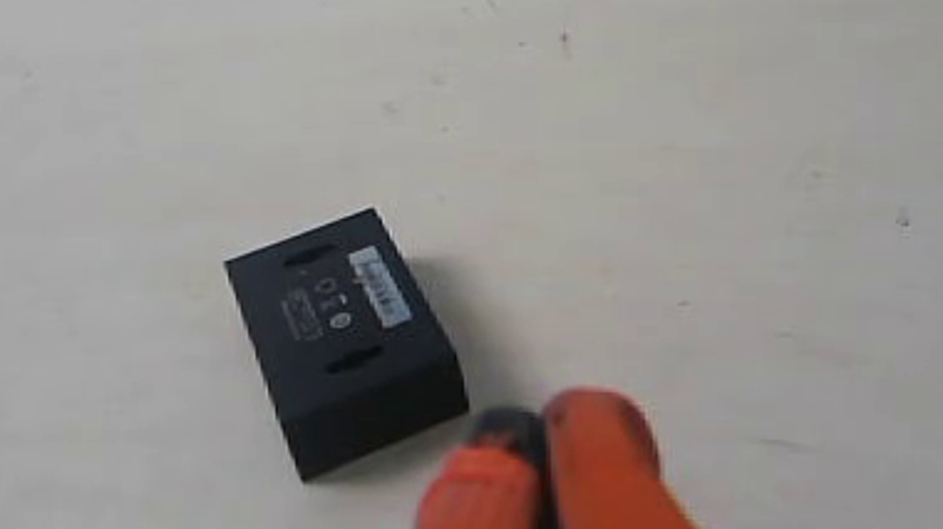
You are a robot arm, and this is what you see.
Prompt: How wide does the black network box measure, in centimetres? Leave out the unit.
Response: 5.3

